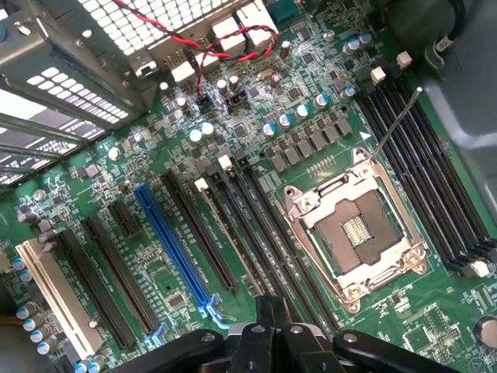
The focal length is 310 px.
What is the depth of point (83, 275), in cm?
20.3
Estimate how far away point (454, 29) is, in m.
0.17
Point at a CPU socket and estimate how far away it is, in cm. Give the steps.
Location: (352, 224)
Endpoints: (328, 181), (386, 282)
Size in the image = sqrt((386 - 328)^2 + (282 - 181)^2) = 116 px
Physical size: about 8.3 cm
Depth = focal length * physical size / size in the image = 310 * 8.3 / 116 = 22.2 cm
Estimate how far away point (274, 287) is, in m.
0.21
